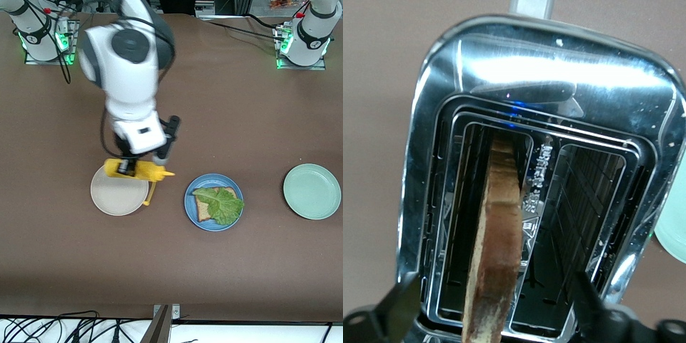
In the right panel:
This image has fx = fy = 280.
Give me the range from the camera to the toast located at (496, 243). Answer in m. That's 0.125m.
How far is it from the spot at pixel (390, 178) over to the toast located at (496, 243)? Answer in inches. Best guess: 10.9in.
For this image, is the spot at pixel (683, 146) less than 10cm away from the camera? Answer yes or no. no
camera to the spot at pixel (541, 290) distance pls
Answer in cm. The depth is 22.8cm.
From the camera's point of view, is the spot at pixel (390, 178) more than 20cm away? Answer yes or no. yes
